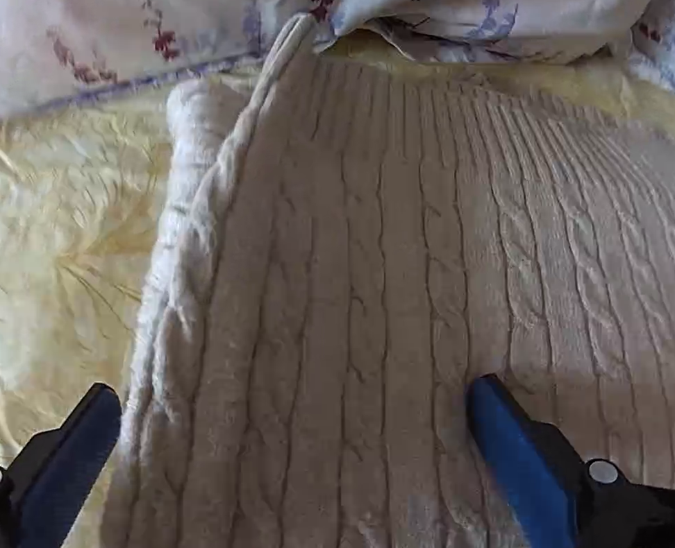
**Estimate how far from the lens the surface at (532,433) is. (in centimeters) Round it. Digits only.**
8

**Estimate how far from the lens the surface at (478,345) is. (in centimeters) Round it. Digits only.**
11

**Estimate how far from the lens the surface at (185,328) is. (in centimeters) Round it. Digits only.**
9

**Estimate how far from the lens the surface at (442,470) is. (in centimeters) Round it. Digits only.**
10

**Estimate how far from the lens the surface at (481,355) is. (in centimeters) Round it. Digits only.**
11

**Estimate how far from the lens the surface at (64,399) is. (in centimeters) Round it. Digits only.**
12

